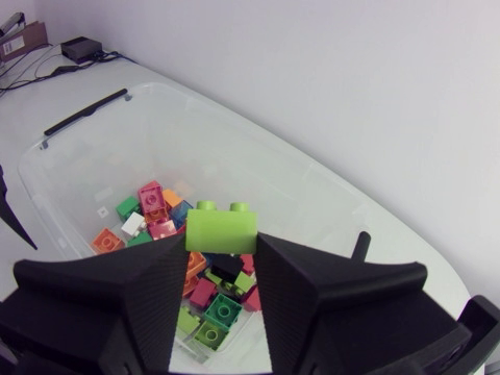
Query: Would a 33 mm slot accommodate the lime brick at (222,226) widthwise?
Result: yes
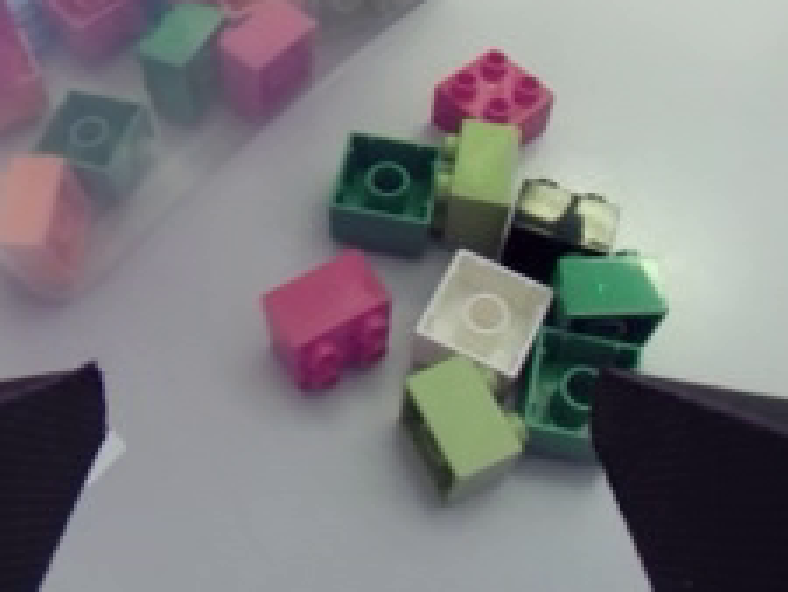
Query: Would a 57 mm slot accommodate the red brick at (327,317) widthwise?
Result: yes
